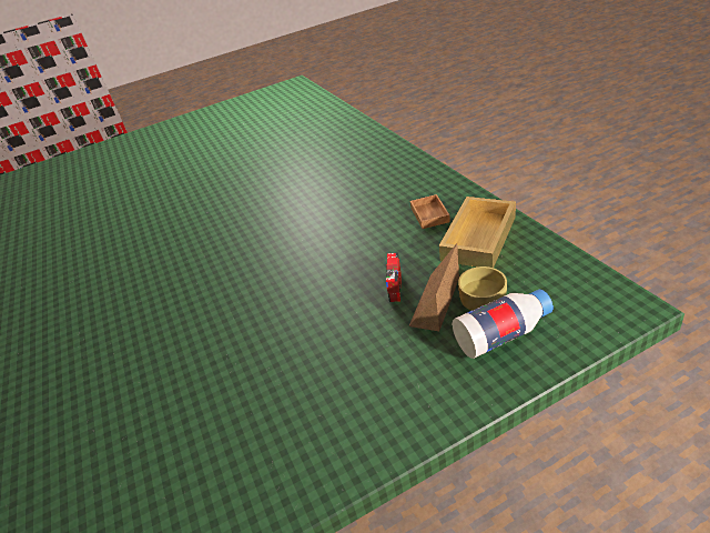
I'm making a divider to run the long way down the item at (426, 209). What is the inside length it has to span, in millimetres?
about 60 millimeters
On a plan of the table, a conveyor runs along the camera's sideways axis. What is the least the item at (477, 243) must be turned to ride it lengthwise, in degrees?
about 64 degrees
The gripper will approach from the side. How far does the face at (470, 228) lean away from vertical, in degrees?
about 90 degrees
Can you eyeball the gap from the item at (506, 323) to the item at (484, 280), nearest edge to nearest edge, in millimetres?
about 13 millimeters
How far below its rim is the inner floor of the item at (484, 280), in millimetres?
about 20 millimeters
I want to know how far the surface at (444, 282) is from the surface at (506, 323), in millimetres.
about 92 millimeters
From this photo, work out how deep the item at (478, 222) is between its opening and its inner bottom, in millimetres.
about 20 millimeters
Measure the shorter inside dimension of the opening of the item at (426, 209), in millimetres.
about 41 millimeters
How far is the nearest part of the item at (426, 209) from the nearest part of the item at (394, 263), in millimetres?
about 106 millimeters
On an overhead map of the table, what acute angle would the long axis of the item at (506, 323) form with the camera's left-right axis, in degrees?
about 24 degrees
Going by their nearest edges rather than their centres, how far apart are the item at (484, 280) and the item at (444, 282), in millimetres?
about 8 millimeters
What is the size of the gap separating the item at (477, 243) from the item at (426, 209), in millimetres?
about 17 millimeters
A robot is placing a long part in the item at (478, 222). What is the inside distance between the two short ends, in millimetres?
about 114 millimeters
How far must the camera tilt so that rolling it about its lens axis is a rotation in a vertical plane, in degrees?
about 38 degrees
